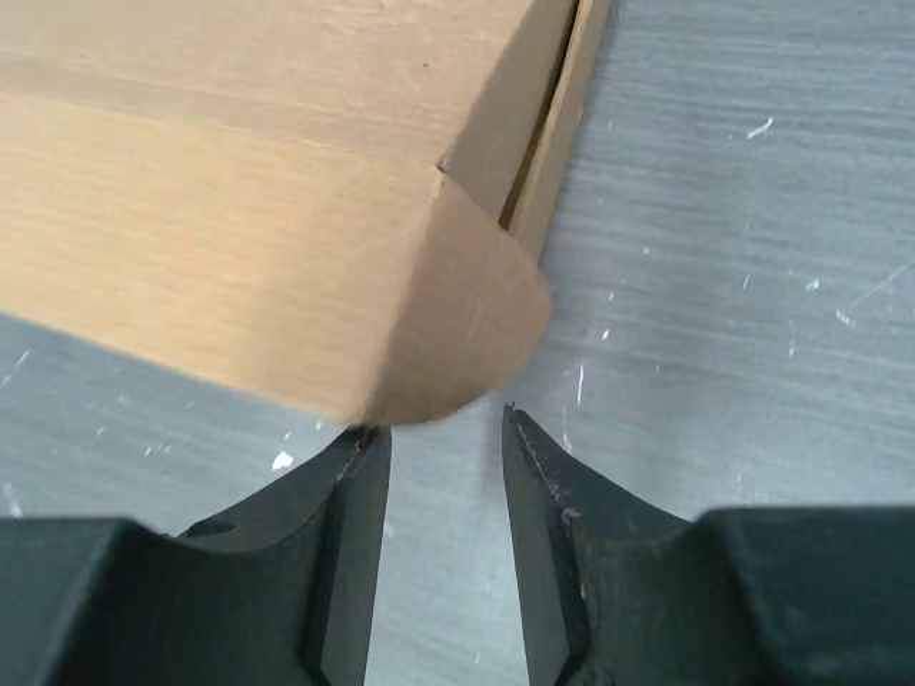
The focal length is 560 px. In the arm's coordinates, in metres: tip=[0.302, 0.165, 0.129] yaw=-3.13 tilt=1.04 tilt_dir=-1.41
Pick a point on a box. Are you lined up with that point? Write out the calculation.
Box: at (288, 200)
Spot straight below the gripper: (441, 416)
Error right in the image ≈ -0.029 m
Error up in the image ≈ 0.050 m
Image right, in the arm's axes = (cos(yaw), sin(yaw)) = (cos(-3.13), sin(-3.13)) = (-1.000, -0.012)
Image up, in the arm's axes = (-sin(yaw), cos(yaw)) = (0.012, -1.000)
Move = error right × image right + error up × image up = -0.029 × (-1.000, -0.012) + 0.050 × (0.012, -1.000) = (0.030, -0.050) m
Goal = tip + move = (0.302, 0.165) + (0.030, -0.050) = (0.332, 0.115) m
Length of the move = √(0.030² + (-0.050)²) = 0.058 m
Lined up (within 0.02 m)? 0.058 ≥ 0.02, so no
